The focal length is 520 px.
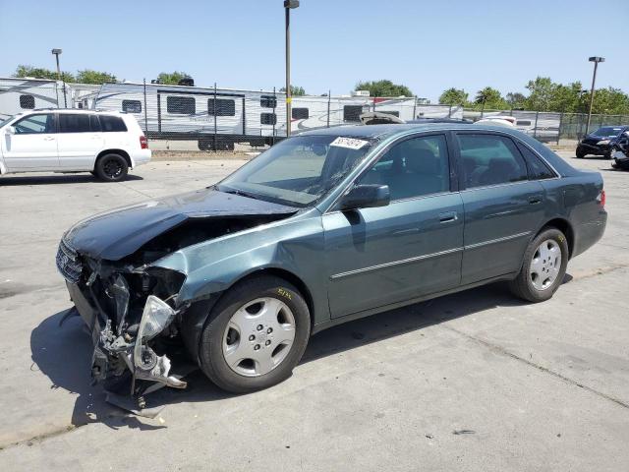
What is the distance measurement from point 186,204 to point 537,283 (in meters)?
3.26

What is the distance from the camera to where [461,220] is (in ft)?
13.3

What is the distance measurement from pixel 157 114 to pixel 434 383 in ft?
72.5

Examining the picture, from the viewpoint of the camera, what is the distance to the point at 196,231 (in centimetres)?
326

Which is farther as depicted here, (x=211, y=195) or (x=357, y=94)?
(x=357, y=94)

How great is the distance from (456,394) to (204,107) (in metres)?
22.6

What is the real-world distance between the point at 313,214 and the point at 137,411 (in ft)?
5.20

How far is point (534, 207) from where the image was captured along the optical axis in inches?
180

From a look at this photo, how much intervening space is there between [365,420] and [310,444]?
0.39 metres

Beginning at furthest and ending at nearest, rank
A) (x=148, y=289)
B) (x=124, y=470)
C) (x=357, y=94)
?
(x=357, y=94), (x=148, y=289), (x=124, y=470)

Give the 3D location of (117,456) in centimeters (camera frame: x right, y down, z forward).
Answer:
(-100, 112, 266)

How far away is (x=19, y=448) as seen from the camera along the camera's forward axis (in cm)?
273

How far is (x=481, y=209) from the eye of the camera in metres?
4.19

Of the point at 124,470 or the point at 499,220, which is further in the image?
the point at 499,220

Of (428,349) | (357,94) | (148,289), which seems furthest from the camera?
(357,94)

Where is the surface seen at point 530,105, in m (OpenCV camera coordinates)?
(27.53, -16.62, 66.75)

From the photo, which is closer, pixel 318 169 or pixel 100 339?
pixel 100 339

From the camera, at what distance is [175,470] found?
2.56 m

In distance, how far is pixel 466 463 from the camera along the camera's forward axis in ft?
8.61

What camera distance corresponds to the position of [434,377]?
11.5ft

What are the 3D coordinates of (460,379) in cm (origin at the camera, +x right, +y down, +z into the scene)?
(97, 95, 348)

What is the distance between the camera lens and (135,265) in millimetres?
3025

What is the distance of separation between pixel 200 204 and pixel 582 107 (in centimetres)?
6158
